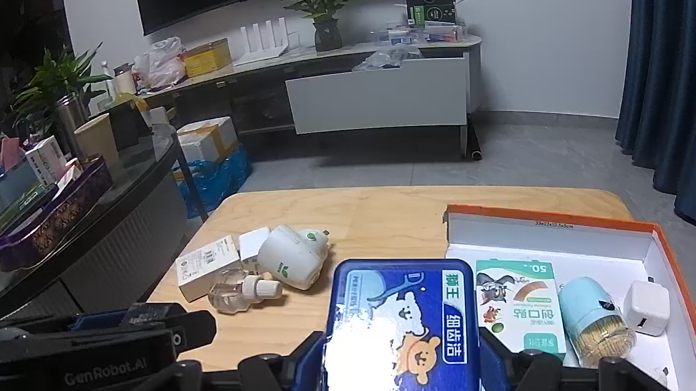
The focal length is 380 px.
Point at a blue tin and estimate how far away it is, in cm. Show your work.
Position in the image: (401, 364)
Endpoints: (325, 351), (478, 353)
Size in pixels = √((478 − 325)² + (353 − 351)²) = 153 px
True size ≈ 5.0 cm
Distance = focal length × true size ÷ size in pixels = 380 × 5.0 ÷ 153 = 12.4 cm
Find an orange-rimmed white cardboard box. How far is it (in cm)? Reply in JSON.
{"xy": [613, 251], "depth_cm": 34.1}
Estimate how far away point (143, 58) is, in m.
1.16
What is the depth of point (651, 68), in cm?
101.9
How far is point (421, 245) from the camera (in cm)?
39.7
